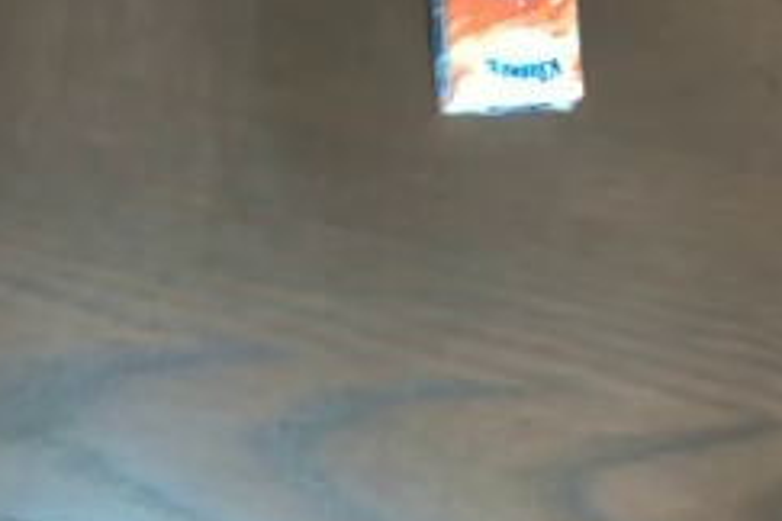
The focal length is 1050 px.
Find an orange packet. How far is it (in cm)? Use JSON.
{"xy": [506, 14], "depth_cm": 38.9}
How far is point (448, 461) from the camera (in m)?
0.420
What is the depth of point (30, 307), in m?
0.381
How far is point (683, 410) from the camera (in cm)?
44.6
